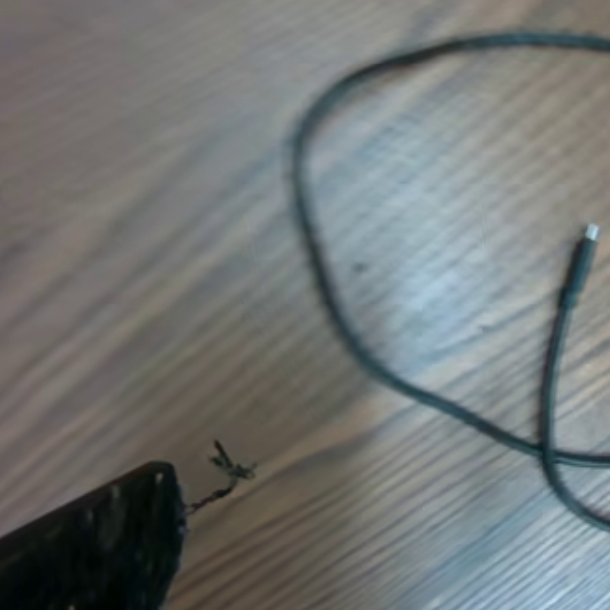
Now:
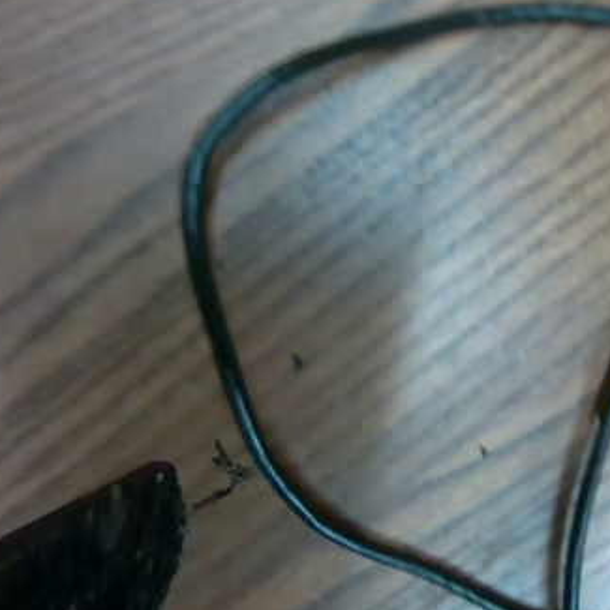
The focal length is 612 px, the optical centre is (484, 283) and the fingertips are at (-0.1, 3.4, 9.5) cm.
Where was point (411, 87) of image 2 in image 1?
[427, 90]
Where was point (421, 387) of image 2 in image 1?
[440, 284]
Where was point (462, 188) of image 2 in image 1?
[463, 155]
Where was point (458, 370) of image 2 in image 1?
[464, 273]
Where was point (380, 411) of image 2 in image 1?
[413, 300]
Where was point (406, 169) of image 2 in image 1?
[426, 143]
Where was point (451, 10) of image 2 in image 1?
[451, 40]
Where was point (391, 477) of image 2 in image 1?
[420, 344]
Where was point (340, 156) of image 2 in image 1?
[384, 136]
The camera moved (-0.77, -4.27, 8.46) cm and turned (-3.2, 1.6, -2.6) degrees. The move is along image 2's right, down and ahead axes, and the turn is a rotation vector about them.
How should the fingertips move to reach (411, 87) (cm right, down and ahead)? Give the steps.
In image 1: (427, 90)
Lens distortion: small
With the camera's turn undone = (427, 90) rotated by (3.2, -1.6, 2.6) degrees = (418, 48)
Shift in y = 48 - 87 = -39 px
Pixels from centre = 48 - 283 = -235 px
Depth = (focal length * move down - pixels from centre * move ahead) / shift = (612 * (-4.27) - (-235) * 8.46) / (-39) = (-2613.24 - (-1988.1)) / (-39) = -625.14 / (-39) = 16.0 cm
Right of the camera = (x - centre x) * depth / focal length = (411 - 484) * 16.0 / 612 = -1.9 cm
Down from the camera = (y - centre y) * depth / focal length = (87 - 283) * 16.0 / 612 = -5.1 cm
From the fingertips = (right, down, depth) - fingertips = (-1.9, -5.1, 16.0) - (-0.1, 3.4, 9.5) = (-1.8, -8.5, 6.5) cm
Would the fingertips close on that exact spot? no
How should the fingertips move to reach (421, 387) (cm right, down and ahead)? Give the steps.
In image 1: (440, 284)
Lens distortion: small
With the camera's turn undone = (440, 284) rotated by (3.2, -1.6, 2.6) degrees = (423, 247)
Shift in y = 247 - 387 = -140 px
Pixels from centre = 247 - 283 = -36 px
Depth = (focal length * move down - pixels from centre * move ahead) / shift = (612 * (-4.27) - (-36) * 8.46) / (-140) = (-2613.24 - (-304.56)) / (-140) = -2308.68 / (-140) = 16.5 cm
Right of the camera = (x - centre x) * depth / focal length = (421 - 484) * 16.5 / 612 = -1.7 cm
Down from the camera = (y - centre y) * depth / focal length = (387 - 283) * 16.5 / 612 = 2.8 cm
From the fingertips = (right, down, depth) - fingertips = (-1.7, 2.8, 16.5) - (-0.1, 3.4, 9.5) = (-1.6, -0.6, 7.0) cm
Would the fingertips close on that exact spot? no
